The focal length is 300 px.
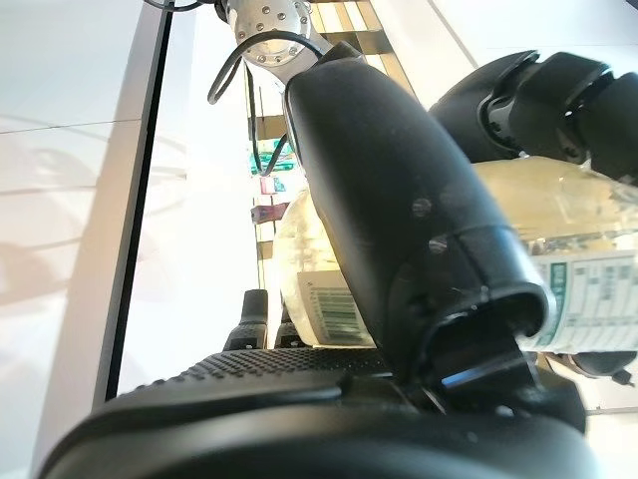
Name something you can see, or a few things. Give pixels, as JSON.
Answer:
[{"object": "bottle", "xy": [583, 264]}]

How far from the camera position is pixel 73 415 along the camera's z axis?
9.48 inches
